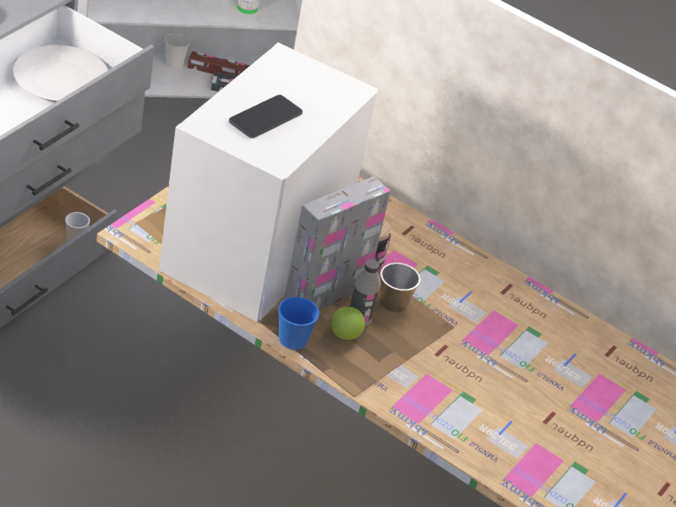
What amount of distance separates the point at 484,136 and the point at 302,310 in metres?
0.648

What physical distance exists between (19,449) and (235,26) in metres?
1.644

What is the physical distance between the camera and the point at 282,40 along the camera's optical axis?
17.313 ft

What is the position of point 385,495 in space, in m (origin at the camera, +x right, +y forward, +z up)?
(0.121, 3.971, -0.611)

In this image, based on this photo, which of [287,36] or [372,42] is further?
[287,36]

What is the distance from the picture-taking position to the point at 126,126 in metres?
4.086

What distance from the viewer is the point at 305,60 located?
3463 mm

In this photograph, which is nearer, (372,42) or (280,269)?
(280,269)

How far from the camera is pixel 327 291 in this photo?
343.4 centimetres

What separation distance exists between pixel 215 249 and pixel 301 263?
0.184 metres

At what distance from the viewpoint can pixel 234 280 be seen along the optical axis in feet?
11.049

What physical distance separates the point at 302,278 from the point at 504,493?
0.629 metres

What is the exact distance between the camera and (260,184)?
317.7cm

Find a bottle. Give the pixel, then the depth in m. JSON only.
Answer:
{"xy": [367, 290], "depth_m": 3.371}

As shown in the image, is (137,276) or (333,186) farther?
(137,276)

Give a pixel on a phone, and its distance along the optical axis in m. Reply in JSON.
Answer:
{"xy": [265, 116], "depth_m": 3.274}

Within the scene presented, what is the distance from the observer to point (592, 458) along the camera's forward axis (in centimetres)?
326.8

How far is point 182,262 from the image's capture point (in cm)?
341.8

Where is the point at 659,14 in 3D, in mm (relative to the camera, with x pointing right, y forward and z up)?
(1215, 5944, 902)
